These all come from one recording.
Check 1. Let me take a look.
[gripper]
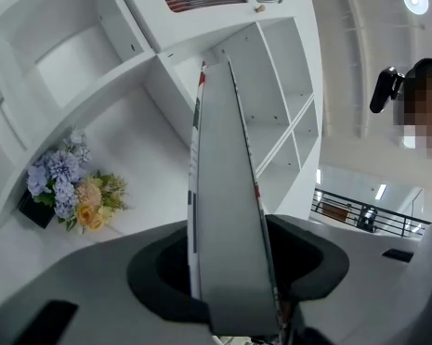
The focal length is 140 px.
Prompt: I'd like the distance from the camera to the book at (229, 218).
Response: 7.8 cm

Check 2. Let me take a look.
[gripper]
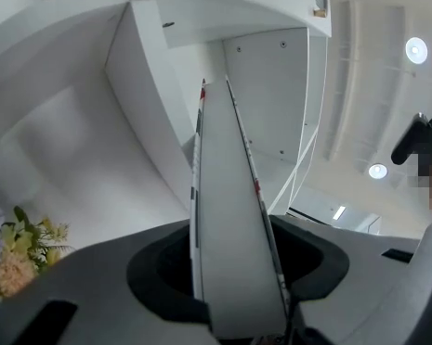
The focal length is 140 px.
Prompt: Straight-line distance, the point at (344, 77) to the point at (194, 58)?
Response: 53.5 cm

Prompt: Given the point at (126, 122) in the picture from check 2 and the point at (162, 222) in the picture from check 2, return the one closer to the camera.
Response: the point at (126, 122) in the picture from check 2

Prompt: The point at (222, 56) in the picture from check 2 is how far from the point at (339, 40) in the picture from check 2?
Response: 43.0 cm

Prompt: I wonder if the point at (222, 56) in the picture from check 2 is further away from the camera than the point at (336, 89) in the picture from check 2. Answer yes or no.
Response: no

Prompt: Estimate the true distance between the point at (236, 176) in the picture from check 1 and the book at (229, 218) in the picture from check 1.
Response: 2.5 cm

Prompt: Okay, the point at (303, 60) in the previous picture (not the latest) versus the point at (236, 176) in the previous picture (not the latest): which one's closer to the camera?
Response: the point at (236, 176) in the previous picture (not the latest)

